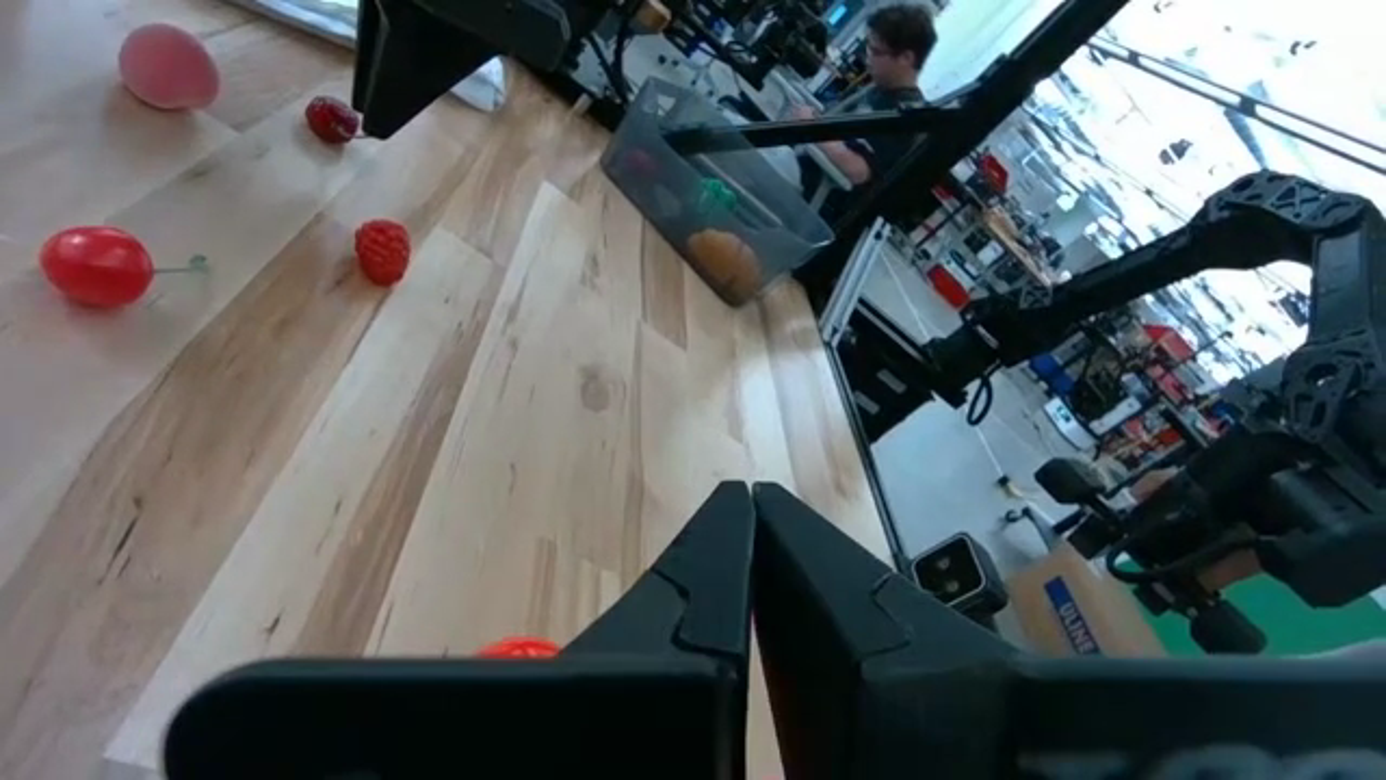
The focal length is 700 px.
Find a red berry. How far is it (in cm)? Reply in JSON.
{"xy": [382, 237], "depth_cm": 30.5}
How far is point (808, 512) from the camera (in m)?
0.093
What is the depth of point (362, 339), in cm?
28.3
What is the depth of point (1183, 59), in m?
4.157
